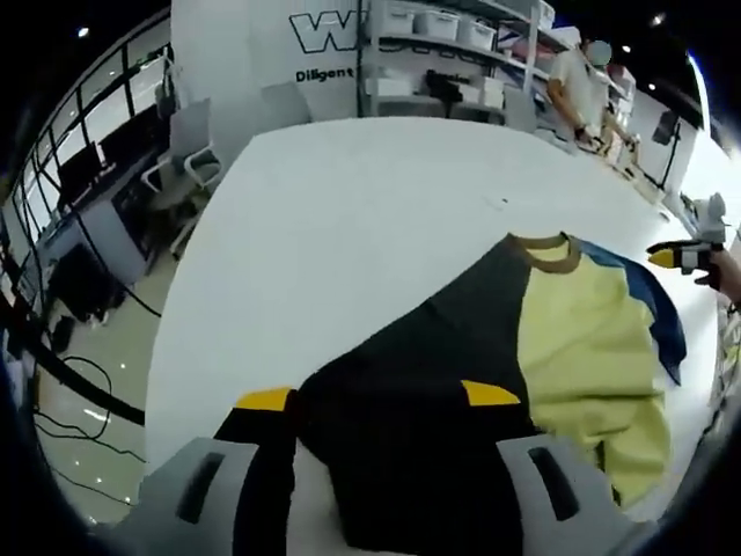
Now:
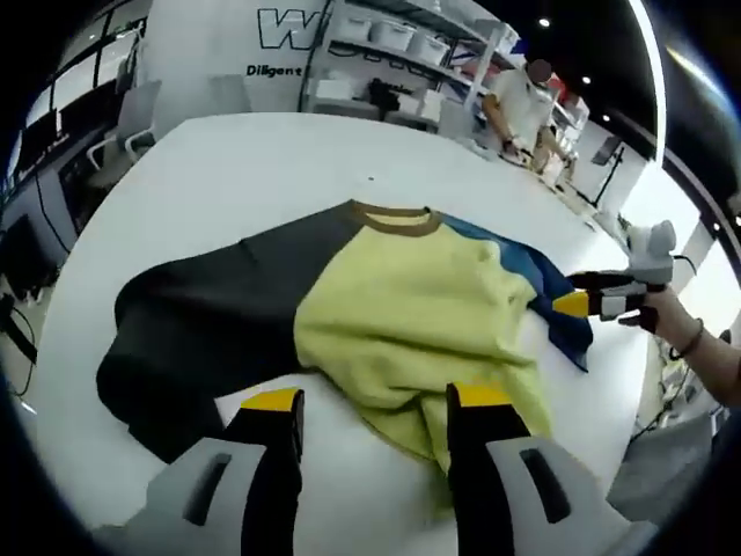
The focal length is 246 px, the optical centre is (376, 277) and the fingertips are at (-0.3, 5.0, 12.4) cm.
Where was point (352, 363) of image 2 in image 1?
[577, 422]
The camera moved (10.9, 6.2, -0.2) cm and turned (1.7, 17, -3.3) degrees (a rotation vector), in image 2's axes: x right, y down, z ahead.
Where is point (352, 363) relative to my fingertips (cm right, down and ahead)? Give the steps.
Same point in image 1: (577, 422)
Lens distortion: too large to triangulate
Depth by eye ≈ 13.9 cm
Right of the camera ≈ -1.4 cm
Down from the camera ≈ 5.1 cm
From the fingertips = (right, down, depth) − fingertips = (-1.4, 5.1, 13.9) − (-0.3, 5.0, 12.4) = (-1.1, 0.1, 1.5) cm
Would closing now pinch that exact spot? maybe
